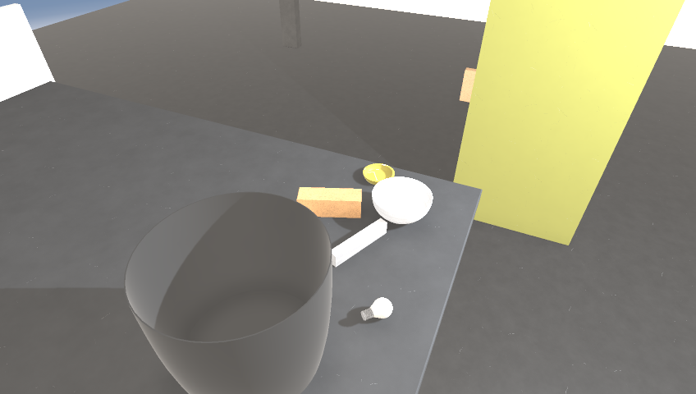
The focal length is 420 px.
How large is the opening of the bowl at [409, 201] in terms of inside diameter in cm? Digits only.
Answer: 10
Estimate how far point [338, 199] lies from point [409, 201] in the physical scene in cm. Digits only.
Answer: 14
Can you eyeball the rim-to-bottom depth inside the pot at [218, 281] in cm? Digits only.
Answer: 17
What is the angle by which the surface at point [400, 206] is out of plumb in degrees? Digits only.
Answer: 89
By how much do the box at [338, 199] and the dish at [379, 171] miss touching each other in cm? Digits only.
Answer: 7
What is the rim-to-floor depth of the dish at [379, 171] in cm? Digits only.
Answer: 1
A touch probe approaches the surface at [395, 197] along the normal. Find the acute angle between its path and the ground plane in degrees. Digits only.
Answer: 46
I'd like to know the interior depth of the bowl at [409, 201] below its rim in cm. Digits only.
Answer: 4
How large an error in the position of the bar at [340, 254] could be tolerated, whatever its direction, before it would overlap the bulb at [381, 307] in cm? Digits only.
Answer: 10
